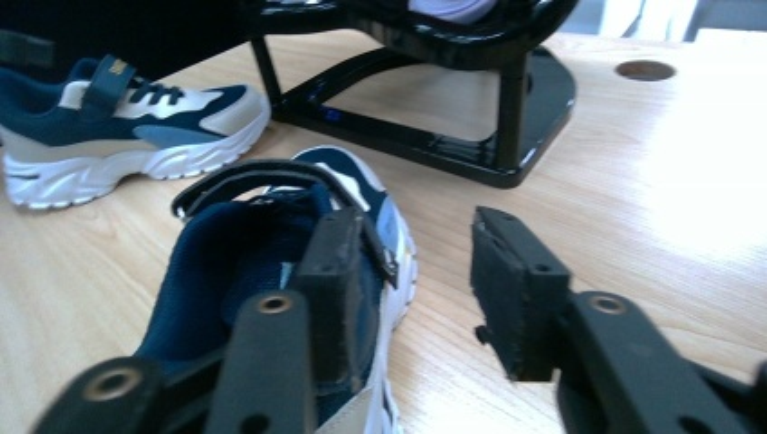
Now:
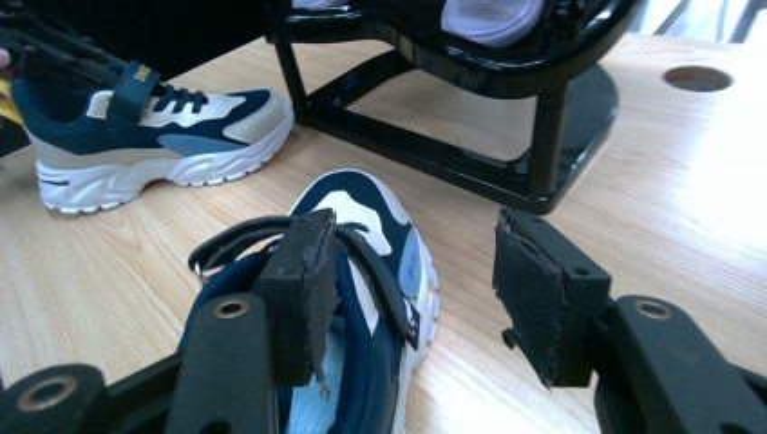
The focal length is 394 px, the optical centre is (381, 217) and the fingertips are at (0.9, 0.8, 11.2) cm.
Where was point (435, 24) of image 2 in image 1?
[402, 6]
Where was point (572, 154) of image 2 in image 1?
[536, 134]
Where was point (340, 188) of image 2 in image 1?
[319, 161]
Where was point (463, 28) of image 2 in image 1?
[430, 8]
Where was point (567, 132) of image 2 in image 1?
[530, 113]
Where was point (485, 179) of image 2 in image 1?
[456, 158]
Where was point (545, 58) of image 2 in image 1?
[505, 31]
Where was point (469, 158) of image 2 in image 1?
[440, 140]
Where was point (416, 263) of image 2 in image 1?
[393, 224]
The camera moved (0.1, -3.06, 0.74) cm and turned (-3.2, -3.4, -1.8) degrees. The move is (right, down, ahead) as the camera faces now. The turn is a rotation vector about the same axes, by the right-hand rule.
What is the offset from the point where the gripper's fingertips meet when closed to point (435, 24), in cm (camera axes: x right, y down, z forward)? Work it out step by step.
Same point in image 1: (402, 6)
Lens distortion: small
Without the rotation = (402, 6) rotated by (3.2, 3.4, 1.8) degrees = (434, -23)
Parallax in y = -23 − 24 = -47 px
Pixels from centre = -23 − 217 = -240 px
Depth = (focal length × move down − pixels from centre × move ahead) / parallax = (394 × (-3.06) − (-240) × 0.74) / (-47) = (-1205.64 − (-177.6)) / (-47) = -1028.04 / (-47) = 21.9 cm
Right of the camera = (x − centre x) × depth / focal length = (435 − 381) × 21.9 / 394 = 3.0 cm
Down from the camera = (y − centre y) × depth / focal length = (24 − 217) × 21.9 / 394 = -10.7 cm
Offset = (right, down, depth) − fingertips = (3.0, -10.7, 21.9) − (0.9, 0.8, 11.2) = (2.1, -11.5, 10.7) cm
Between the fingers? no
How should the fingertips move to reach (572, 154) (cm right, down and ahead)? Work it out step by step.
Same point in image 1: (536, 134)
Lens distortion: small
Without the rotation = (536, 134) rotated by (3.2, 3.4, 1.8) degrees = (569, 114)
Parallax in y = 114 − 154 = -40 px
Pixels from centre = 114 − 217 = -103 px
Depth = (focal length × move down − pixels from centre × move ahead) / parallax = (394 × (-3.06) − (-103) × 0.74) / (-40) = (-1205.64 − (-76.22)) / (-40) = -1129.42 / (-40) = 28.2 cm
Right of the camera = (x − centre x) × depth / focal length = (572 − 381) × 28.2 / 394 = 13.7 cm
Down from the camera = (y − centre y) × depth / focal length = (154 − 217) × 28.2 / 394 = -4.5 cm
Offset = (right, down, depth) − fingertips = (13.7, -4.5, 28.2) − (0.9, 0.8, 11.2) = (12.8, -5.3, 17.0) cm
Between the fingers? no
